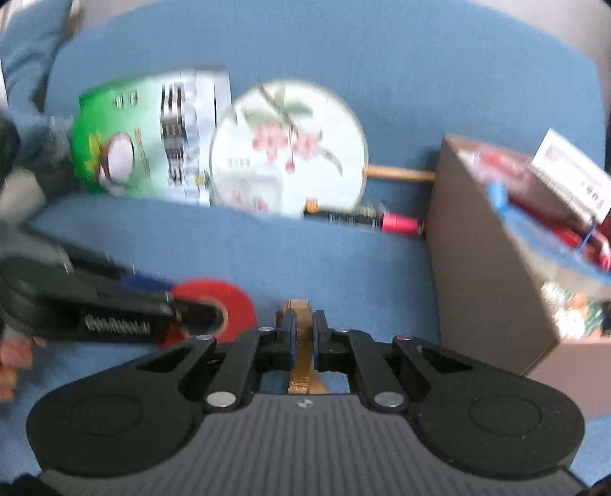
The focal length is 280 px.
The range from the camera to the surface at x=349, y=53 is 27.2 cm.
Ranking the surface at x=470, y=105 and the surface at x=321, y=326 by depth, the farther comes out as the surface at x=470, y=105.
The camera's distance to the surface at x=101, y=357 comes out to 15.8 cm.
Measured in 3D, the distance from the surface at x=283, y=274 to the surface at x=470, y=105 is 28.7 cm.
